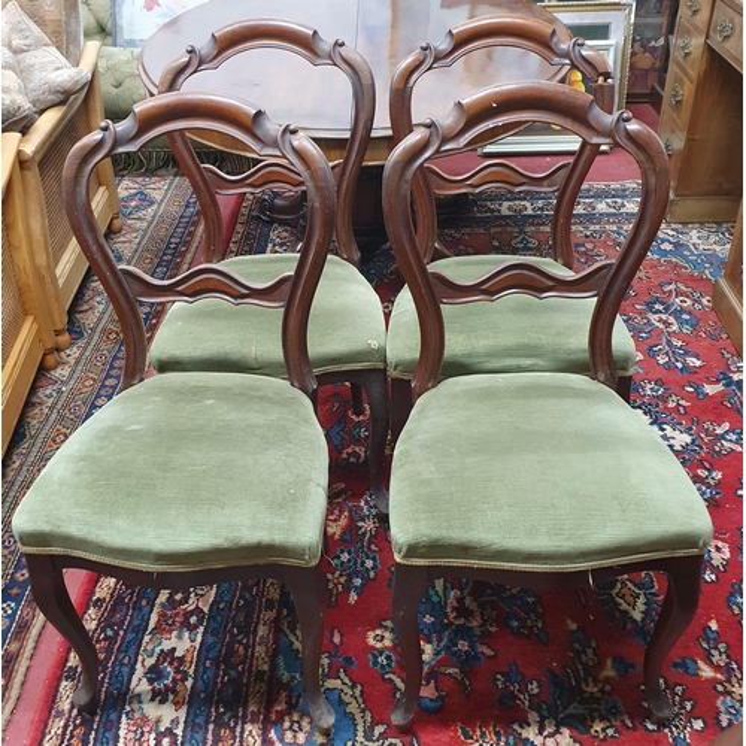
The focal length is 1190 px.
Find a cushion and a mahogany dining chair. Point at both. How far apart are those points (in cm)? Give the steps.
Cushion: at (536, 478), depth: about 161.7 cm
Mahogany dining chair: at (531, 427), depth: about 170.8 cm
Gap across the image: about 6.5 cm
Depth gap = 170.8 - 161.7 = 9.1 cm
Total distance = sqrt(gap across the image^2 + depth gap^2) = sqrt(6.5^2 + 9.1^2) = 11.2 cm
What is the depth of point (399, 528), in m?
1.600
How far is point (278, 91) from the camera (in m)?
2.294
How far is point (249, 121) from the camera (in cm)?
165.6
